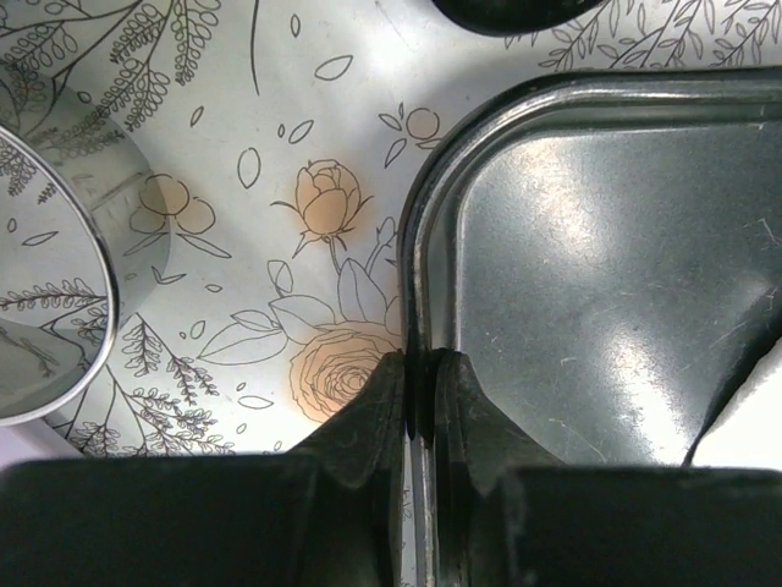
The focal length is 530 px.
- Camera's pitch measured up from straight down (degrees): 28
